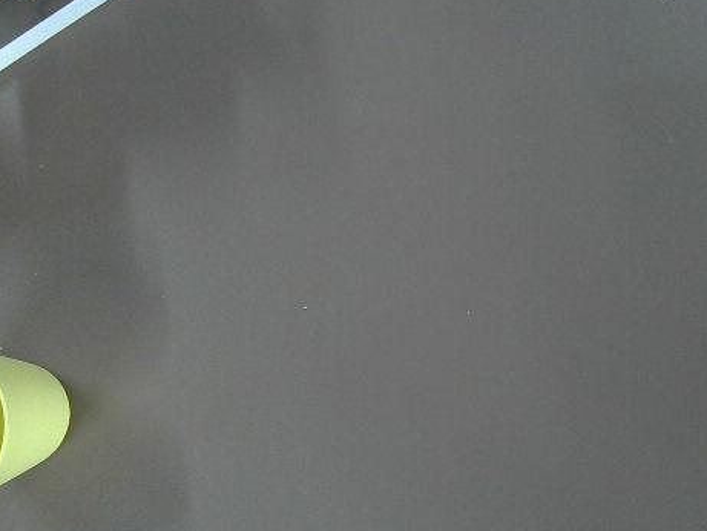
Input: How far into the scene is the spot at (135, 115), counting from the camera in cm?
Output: The spot at (135, 115) is at a depth of 41.5 cm.
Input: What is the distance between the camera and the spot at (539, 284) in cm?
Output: The depth of the spot at (539, 284) is 38.8 cm.
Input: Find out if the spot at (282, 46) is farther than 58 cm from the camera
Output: no
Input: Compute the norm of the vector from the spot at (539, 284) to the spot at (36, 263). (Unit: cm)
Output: As the crow flies, the spot at (539, 284) to the spot at (36, 263) is 27.8 cm.
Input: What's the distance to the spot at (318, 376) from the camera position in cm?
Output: The scene depth at the spot at (318, 376) is 38.9 cm.
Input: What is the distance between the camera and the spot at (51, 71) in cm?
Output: Seen from the camera, the spot at (51, 71) lies at a depth of 42.2 cm.
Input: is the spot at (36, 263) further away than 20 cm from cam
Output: yes
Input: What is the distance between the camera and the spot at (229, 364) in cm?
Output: The scene depth at the spot at (229, 364) is 39.3 cm.
